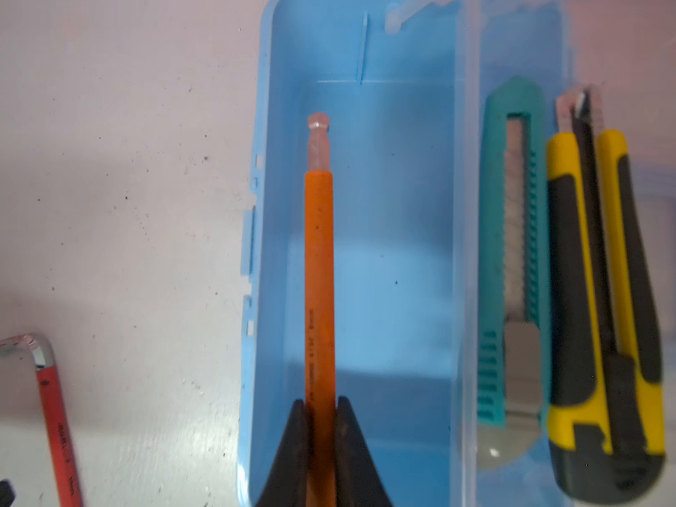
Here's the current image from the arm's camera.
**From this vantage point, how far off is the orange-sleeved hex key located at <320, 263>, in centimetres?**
8.4

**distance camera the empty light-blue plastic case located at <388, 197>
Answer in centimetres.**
21.3

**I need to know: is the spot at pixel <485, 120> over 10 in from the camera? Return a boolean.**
false

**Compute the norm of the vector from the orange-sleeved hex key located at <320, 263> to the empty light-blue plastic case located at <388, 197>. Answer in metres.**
0.142

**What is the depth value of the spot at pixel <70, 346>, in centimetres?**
21.2

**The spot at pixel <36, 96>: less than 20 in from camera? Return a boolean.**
true

